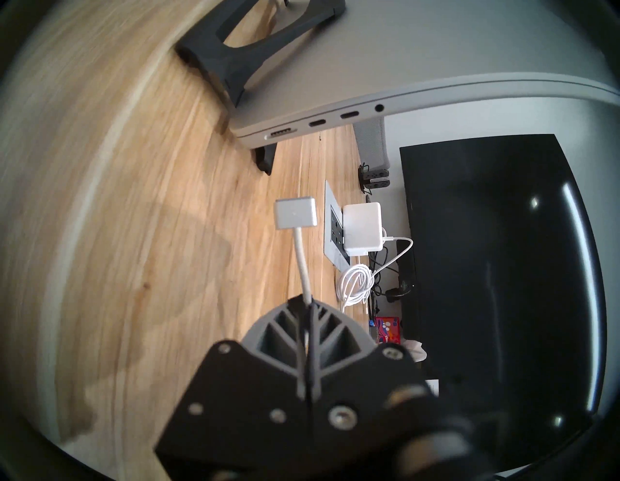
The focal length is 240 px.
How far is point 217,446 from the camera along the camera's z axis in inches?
1.75

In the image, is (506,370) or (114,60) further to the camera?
(506,370)

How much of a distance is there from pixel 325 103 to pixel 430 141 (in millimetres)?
1533

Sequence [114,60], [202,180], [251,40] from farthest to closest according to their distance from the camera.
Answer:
[251,40] > [202,180] > [114,60]

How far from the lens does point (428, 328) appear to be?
3.193 feet

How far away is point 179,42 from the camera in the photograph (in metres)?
0.091

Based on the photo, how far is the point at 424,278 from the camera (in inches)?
40.75

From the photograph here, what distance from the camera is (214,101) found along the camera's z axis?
0.124 m

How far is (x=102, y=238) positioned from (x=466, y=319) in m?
1.188

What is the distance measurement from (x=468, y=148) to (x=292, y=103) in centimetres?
138.7

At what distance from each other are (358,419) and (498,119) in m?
1.798

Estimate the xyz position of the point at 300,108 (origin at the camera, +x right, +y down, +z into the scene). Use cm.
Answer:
(-0.3, -5.8, 10.1)

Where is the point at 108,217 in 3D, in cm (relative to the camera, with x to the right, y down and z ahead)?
(-6.6, -0.7, 6.9)

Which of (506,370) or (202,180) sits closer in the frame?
(202,180)

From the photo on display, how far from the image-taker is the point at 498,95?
0.079m

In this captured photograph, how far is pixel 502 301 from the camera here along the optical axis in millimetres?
895

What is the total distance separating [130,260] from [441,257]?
3.847 ft

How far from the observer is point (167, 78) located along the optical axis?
3.64 inches

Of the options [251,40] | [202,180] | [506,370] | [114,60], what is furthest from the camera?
[506,370]

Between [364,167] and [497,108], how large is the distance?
3.578 feet

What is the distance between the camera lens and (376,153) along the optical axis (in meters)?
1.122

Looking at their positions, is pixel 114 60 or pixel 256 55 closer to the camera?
pixel 114 60

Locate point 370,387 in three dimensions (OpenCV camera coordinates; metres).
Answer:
(0.017, 0.041, 0.061)
